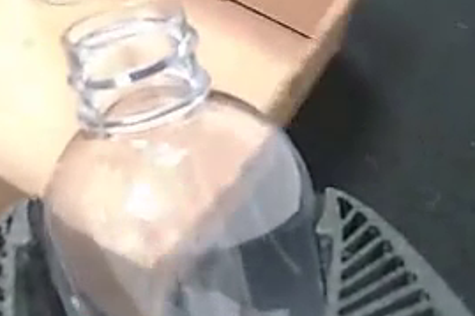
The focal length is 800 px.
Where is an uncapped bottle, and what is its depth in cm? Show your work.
Location: (128, 73)
Edges: (56, 276), (316, 254)
Span in the image = sqrt((316 - 56)**2 + (276 - 254)**2) = 261 px
True span ~ 3.9 cm
Distance = focal length * true span / span in the image = 800 * 3.9 / 261 = 12.0 cm
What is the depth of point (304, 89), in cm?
29.5
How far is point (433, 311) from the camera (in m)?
0.099
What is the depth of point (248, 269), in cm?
11.4
